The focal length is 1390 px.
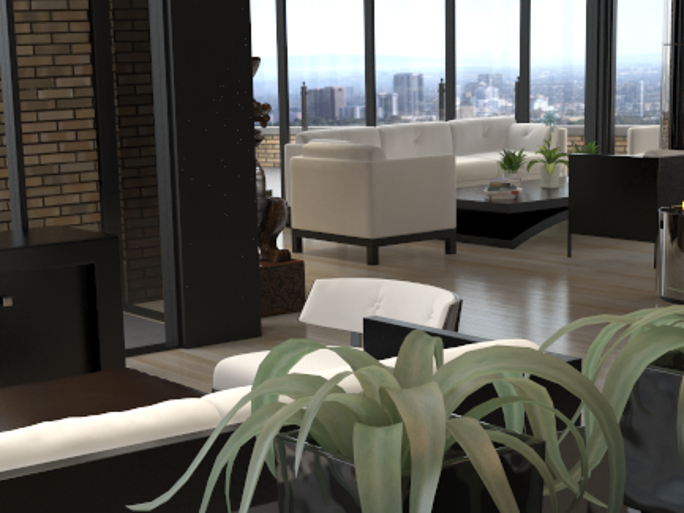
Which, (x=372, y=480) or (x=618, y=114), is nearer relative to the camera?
(x=372, y=480)

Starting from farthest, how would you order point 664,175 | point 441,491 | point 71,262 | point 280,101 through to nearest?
point 280,101 → point 664,175 → point 71,262 → point 441,491

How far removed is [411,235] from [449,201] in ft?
1.41

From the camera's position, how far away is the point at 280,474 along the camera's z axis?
1.08m

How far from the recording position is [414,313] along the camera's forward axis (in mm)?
5083

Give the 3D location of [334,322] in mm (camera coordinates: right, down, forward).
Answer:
(-32, 253, 5295)

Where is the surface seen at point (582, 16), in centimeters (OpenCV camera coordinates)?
(243, -244, 1470)

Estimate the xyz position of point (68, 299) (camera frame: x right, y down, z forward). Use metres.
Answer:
(-1.23, 0.19, 6.23)

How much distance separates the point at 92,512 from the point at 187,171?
4673 mm

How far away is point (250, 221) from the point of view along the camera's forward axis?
24.7 ft

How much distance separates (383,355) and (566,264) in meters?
6.09

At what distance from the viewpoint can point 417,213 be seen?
407 inches

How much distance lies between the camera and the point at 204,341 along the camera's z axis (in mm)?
7411

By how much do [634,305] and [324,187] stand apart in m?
2.94

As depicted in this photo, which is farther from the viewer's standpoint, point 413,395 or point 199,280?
point 199,280

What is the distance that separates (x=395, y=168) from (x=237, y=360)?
5.29 metres

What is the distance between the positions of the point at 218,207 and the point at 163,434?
15.1ft

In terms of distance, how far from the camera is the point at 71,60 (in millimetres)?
6895

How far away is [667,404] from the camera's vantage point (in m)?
1.28

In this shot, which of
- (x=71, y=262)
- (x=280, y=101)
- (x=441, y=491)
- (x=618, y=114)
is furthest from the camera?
(x=618, y=114)

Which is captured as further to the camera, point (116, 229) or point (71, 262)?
point (116, 229)

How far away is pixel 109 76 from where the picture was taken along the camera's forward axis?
7034mm

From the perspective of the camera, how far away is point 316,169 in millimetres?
10525
